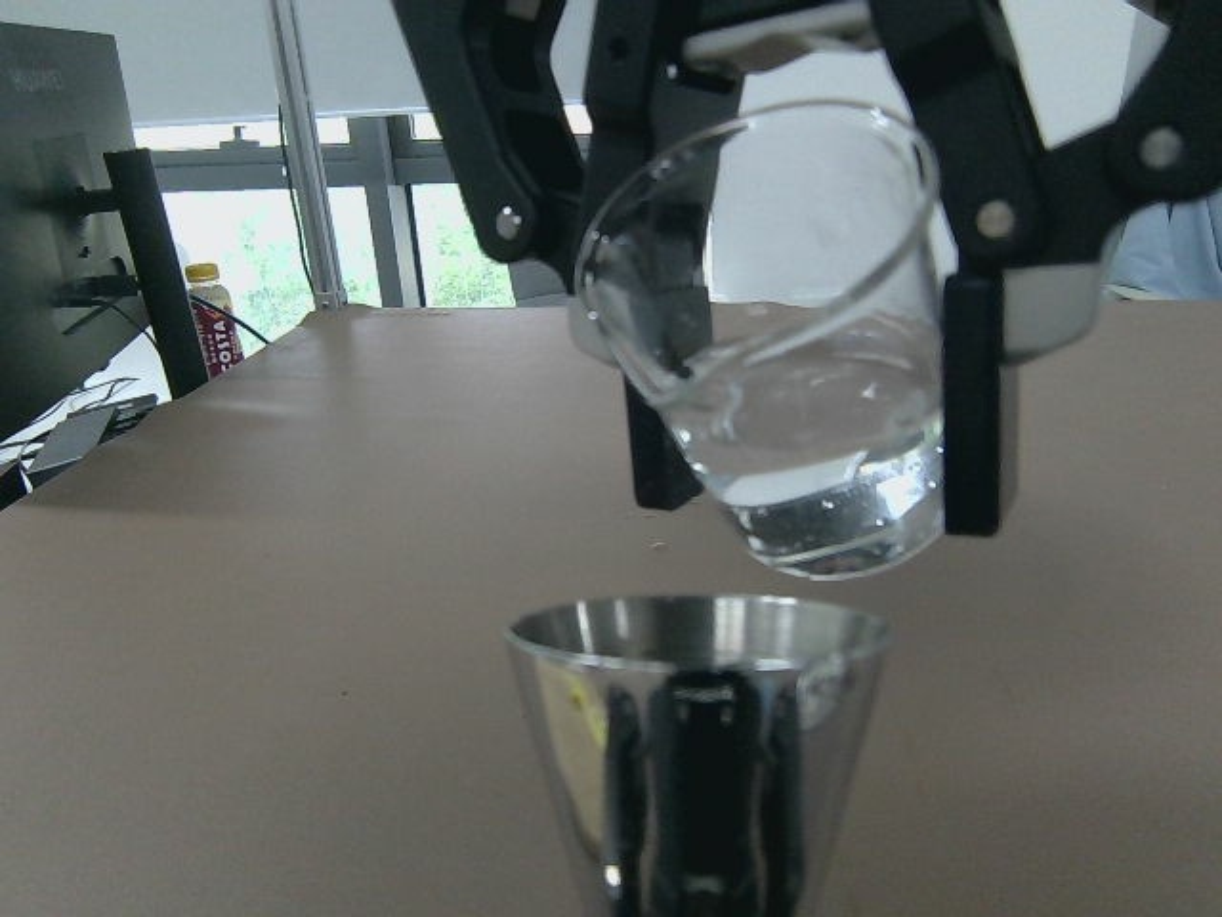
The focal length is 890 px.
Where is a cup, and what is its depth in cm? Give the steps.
Position in the image: (757, 277)
Endpoints: (754, 112), (764, 563)
Size in pixels = √((764 − 754)² + (563 − 112)²) = 451 px
Actual size ≈ 6.9 cm
Depth = focal length × actual size ÷ size in pixels = 890 × 6.9 ÷ 451 = 13.6 cm
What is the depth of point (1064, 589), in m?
0.51
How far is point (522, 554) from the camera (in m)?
0.57
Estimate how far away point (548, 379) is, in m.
0.89
